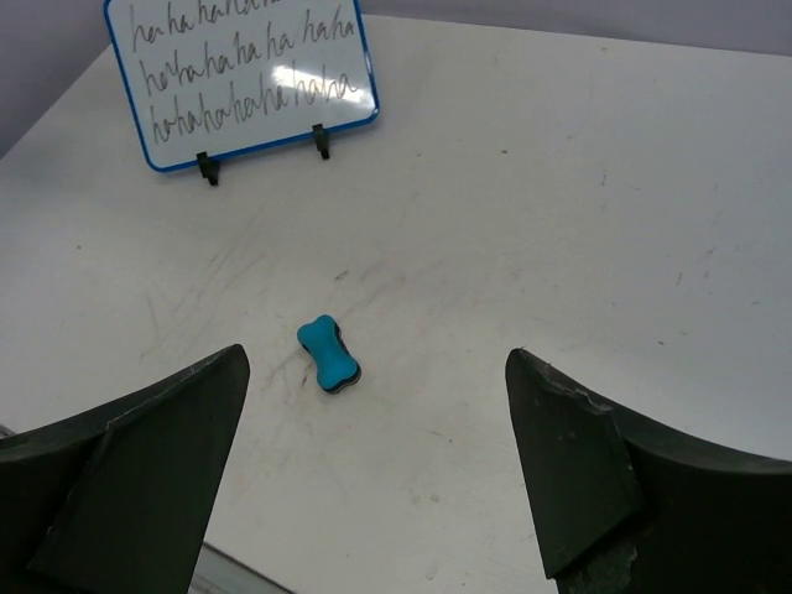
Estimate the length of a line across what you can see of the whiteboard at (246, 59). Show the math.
Actual size: about 29.9 cm
Edges: (126, 88), (364, 31)
Size in the image = sqrt((364 - 126)^2 + (88 - 31)^2) = 245 px
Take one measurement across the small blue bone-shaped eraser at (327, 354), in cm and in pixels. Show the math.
Actual size: about 7.0 cm
Edges: (311, 323), (345, 387)
Size in the image = sqrt((345 - 311)^2 + (387 - 323)^2) = 72 px
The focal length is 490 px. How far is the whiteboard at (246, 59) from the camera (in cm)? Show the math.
Distance = focal length * actual size / size in the image = 490 * 29.9 / 245 = 59.8 cm
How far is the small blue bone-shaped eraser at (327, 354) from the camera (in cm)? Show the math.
Distance = focal length * actual size / size in the image = 490 * 7.0 / 72 = 47.6 cm
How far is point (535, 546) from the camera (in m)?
0.364
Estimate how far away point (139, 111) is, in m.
0.590
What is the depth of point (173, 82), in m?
0.581
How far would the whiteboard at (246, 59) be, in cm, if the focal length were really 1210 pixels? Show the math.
Distance = focal length * actual size / size in the image = 1210 * 29.9 / 245 = 147.7 cm
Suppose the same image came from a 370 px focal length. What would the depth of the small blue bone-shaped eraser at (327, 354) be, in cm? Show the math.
Distance = focal length * actual size / size in the image = 370 * 7.0 / 72 = 36.0 cm
